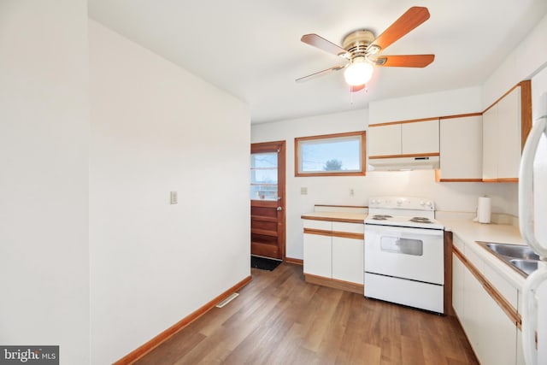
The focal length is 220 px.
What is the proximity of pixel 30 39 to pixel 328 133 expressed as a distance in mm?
3179

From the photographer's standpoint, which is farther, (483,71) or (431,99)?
(431,99)

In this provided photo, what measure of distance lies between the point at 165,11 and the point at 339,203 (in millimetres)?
2955

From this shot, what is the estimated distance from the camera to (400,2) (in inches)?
49.9

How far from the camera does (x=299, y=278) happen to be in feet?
10.1

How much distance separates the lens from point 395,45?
5.53ft

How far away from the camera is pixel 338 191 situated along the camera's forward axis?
336 centimetres

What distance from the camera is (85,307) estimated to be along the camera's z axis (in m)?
0.99

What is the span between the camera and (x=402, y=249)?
7.76 feet

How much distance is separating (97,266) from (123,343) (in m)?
0.63

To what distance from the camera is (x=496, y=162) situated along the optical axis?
204 cm

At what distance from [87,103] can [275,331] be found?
2169 millimetres

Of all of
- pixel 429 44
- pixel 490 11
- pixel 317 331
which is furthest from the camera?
pixel 317 331

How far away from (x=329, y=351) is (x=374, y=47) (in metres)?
2.28

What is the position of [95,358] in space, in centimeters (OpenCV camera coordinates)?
(-116, 115, 143)

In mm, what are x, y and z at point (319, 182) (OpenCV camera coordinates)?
(735, 0, 3512)

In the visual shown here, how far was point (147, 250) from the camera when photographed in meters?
1.76

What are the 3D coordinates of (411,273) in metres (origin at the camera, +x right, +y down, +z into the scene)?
(1.46, 0.96, 2.31)

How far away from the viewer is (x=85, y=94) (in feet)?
3.26

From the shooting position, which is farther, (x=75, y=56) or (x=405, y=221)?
(x=405, y=221)

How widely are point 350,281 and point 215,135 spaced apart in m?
2.38

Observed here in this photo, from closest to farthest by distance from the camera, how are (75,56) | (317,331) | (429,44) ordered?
(75,56)
(429,44)
(317,331)

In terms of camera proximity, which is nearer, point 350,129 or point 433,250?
point 433,250
